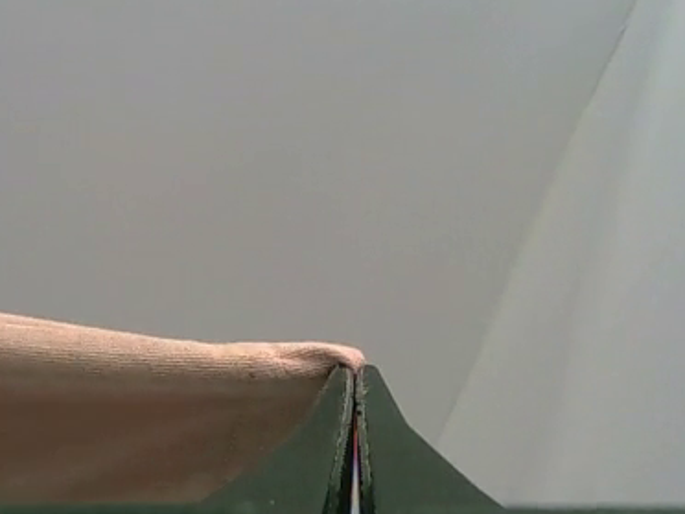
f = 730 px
the spot at pixel column 452, row 89 depth value = 67.8 cm
estimated 3D distance, the spot at pixel column 302, row 30 to the spot at pixel column 560, row 408 = 39.6 cm
farther-by the spot at pixel column 374, row 155 vs the spot at pixel column 560, row 408 = 12.1 cm
the spot at pixel column 131, row 325 camera distance = 75.2 cm
depth of the spot at pixel column 148, row 266 = 73.1 cm
the spot at pixel column 302, row 30 distance from lens = 65.7 cm
